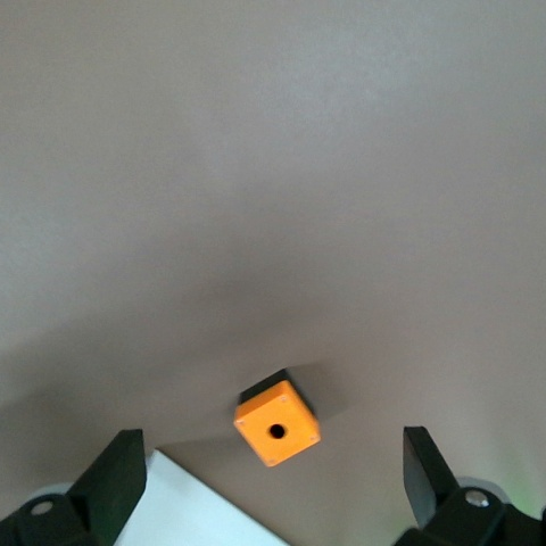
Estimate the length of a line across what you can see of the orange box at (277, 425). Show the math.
True span ≈ 9.5 cm
Edge pixels: (255, 386), (294, 454)
Apparent span = sqrt((294 - 255)^2 + (454 - 386)^2) = 78 px
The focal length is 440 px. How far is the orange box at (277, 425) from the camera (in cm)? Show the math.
Depth = focal length * true span / apparent span = 440 * 9.5 / 78 = 53.6 cm
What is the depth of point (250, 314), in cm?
54.3
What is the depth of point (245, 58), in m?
0.460
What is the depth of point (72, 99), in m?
0.466
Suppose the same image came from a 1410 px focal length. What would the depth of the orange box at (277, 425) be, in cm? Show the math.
Depth = focal length * true span / apparent span = 1410 * 9.5 / 78 = 171.7 cm
